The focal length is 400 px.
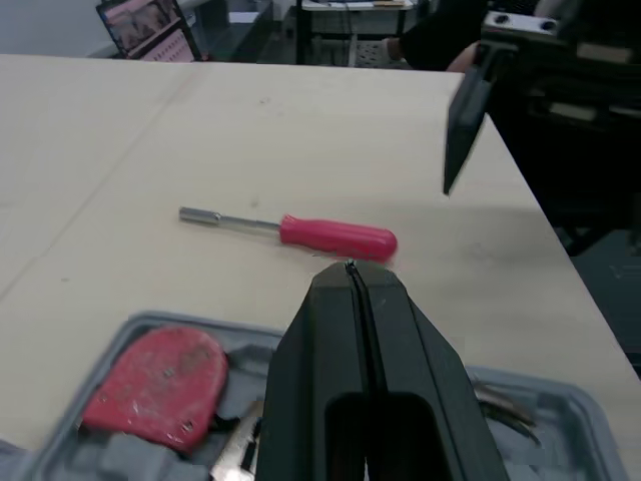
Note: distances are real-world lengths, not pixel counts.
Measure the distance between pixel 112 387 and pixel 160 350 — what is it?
0.087 ft

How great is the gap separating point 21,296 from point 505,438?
0.980 feet

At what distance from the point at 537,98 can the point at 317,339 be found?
189 mm

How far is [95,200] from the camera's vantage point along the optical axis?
33.3 cm

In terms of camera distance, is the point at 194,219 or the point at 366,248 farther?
the point at 194,219

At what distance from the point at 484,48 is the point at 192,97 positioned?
0.40 m

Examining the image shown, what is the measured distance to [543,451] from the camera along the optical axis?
179mm

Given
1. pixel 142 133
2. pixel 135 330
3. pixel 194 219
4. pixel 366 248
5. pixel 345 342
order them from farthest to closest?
1. pixel 142 133
2. pixel 194 219
3. pixel 366 248
4. pixel 135 330
5. pixel 345 342

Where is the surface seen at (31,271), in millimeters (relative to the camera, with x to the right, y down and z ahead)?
(-203, 21, 272)

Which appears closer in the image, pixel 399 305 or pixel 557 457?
pixel 399 305

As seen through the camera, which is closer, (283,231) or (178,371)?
(178,371)

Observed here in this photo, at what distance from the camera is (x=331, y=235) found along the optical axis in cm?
28.2

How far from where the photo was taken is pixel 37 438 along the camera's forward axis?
0.19m

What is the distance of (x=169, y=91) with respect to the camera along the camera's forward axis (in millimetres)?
510

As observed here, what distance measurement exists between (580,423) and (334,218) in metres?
0.20

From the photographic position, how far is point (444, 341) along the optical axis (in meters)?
0.07

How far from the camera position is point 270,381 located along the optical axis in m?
0.06

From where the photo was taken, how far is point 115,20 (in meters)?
0.81

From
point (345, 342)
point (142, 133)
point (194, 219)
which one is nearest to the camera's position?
point (345, 342)

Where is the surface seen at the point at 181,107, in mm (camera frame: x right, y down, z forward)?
(-169, -162, 473)

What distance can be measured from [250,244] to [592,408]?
22.5 centimetres

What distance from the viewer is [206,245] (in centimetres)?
29.1

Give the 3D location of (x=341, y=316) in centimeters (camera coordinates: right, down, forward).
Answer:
(0.4, 1.3, 7.0)
